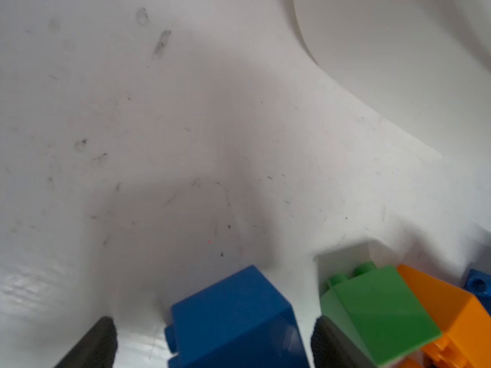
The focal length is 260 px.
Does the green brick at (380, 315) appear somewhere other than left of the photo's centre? yes
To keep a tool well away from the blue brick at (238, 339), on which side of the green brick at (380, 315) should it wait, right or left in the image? right
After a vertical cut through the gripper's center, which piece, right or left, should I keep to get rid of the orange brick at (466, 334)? left
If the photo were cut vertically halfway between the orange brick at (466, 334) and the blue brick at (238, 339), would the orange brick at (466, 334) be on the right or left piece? right
